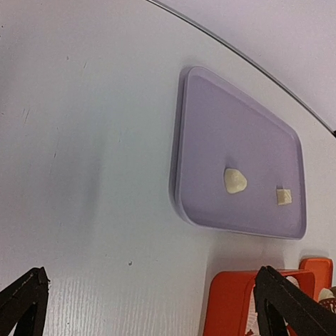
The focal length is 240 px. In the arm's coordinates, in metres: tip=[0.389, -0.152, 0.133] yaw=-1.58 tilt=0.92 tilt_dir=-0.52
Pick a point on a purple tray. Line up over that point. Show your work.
Purple tray: pixel (215, 114)
Where the gripper would land: (74, 259)
Gap right in the image ≈ 0.176 m
Gap up in the image ≈ 0.187 m
Image right, in the arm's axes = (cos(yaw), sin(yaw)) = (cos(-1.58), sin(-1.58)) = (-0.009, -1.000)
Image up, in the arm's axes = (-sin(yaw), cos(yaw)) = (1.000, -0.009)
Move = gap right × image right + gap up × image up = 0.176 × (-0.009, -1.000) + 0.187 × (1.000, -0.009) = (0.185, -0.178) m
Goal = tip + move = (0.389, -0.152) + (0.185, -0.178) = (0.574, -0.330) m
Distance to move = √(0.185² + (-0.178)²) = 0.257 m
Lined up to begin with (within 0.02 m)? 0.257 ≥ 0.02, so no
